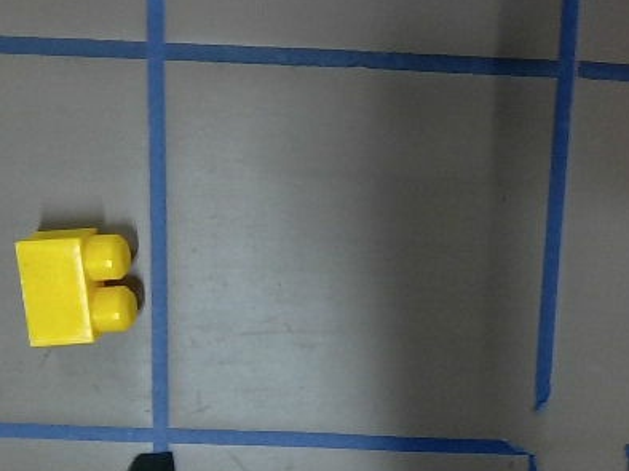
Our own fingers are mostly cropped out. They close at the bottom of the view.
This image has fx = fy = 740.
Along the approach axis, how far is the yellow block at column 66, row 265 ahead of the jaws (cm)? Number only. 26.3
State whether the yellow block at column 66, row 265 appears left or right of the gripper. left
